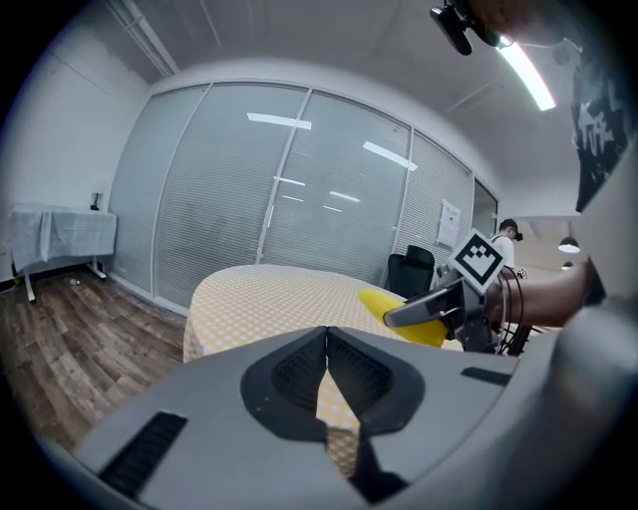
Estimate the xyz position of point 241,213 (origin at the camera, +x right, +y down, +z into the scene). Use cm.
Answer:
(-62.0, -31.9, 106.4)

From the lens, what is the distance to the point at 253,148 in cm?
101.6

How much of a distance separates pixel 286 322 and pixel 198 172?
55.87 inches

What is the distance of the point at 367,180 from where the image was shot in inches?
46.52

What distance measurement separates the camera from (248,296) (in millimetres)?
424

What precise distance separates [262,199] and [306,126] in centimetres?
75.6

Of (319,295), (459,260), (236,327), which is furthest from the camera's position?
(319,295)

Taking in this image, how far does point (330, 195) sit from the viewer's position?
1.154m

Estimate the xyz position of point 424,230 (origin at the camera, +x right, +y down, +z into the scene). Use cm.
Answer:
(101.1, -24.0, 131.3)

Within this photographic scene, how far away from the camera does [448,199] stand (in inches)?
52.06

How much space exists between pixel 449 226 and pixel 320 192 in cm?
143.0

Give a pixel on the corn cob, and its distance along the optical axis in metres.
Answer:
(377, 301), 0.225 metres

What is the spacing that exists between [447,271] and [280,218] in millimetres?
1097

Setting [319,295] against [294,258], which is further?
[294,258]

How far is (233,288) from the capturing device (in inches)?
17.47

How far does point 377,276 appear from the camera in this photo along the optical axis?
1289 millimetres

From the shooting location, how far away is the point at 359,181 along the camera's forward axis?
1.174m

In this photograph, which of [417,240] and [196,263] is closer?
[196,263]
